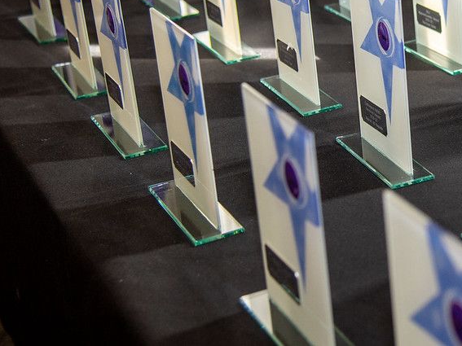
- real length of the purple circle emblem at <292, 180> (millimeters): 28
